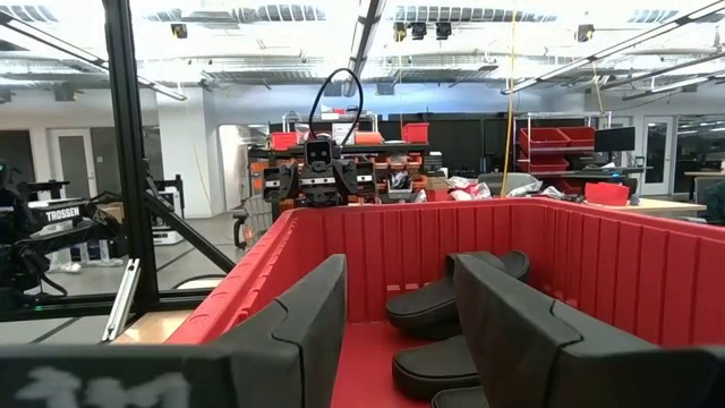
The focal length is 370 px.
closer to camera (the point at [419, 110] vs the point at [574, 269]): point at [574, 269]
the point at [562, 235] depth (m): 0.54
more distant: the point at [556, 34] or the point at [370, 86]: point at [370, 86]
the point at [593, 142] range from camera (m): 4.53
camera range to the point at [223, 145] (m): 5.92
